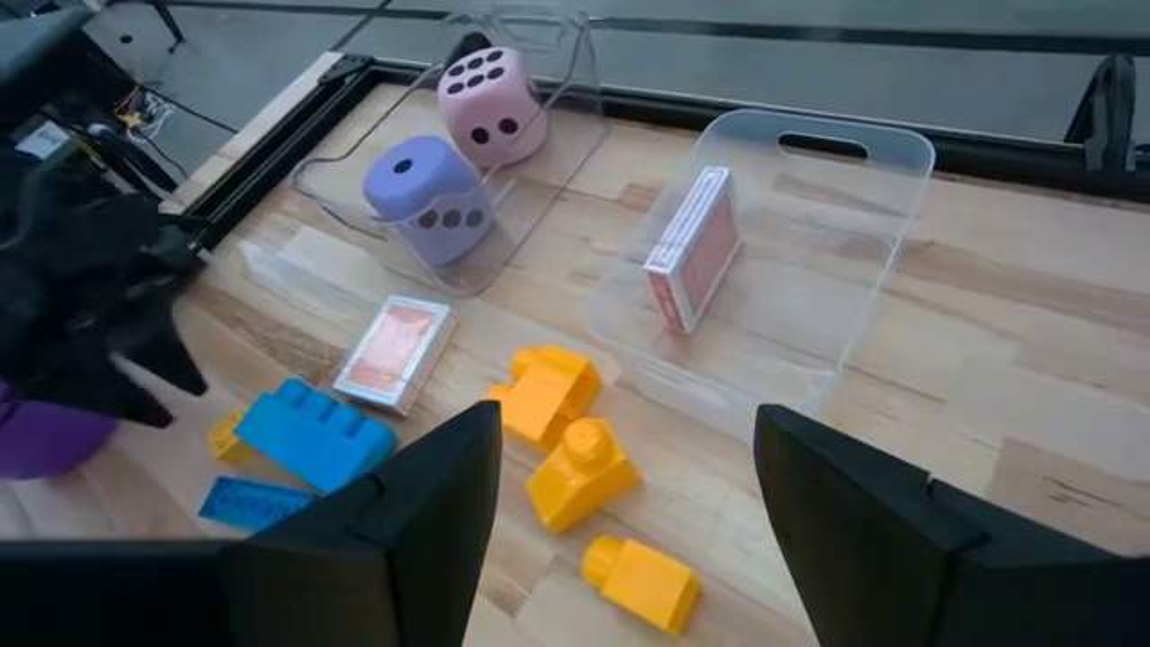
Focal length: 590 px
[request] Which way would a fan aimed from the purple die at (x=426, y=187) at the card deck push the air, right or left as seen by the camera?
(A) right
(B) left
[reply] A
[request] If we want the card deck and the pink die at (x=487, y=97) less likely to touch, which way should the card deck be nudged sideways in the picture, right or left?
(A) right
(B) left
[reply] A
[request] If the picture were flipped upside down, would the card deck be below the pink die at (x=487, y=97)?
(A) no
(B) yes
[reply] A
